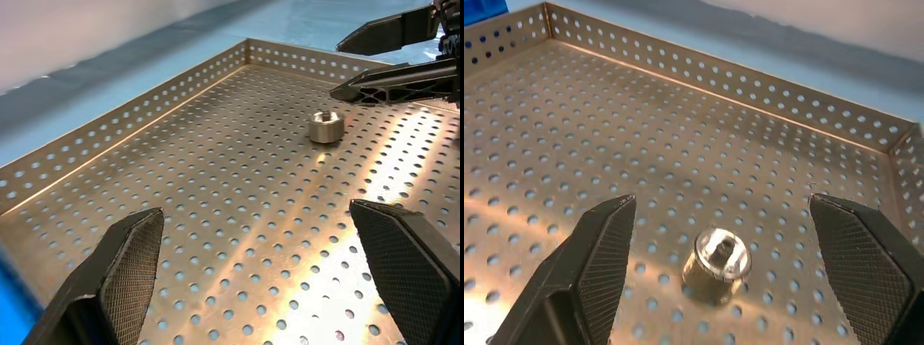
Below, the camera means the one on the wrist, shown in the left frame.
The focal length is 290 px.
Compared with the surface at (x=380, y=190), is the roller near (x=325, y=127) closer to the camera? No.
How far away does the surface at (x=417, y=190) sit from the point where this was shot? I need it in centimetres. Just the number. 23.3
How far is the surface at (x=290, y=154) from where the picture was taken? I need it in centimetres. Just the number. 27.7
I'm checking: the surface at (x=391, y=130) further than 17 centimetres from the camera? Yes.
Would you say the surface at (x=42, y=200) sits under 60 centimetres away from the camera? Yes.
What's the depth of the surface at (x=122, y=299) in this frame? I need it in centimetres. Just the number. 6.7
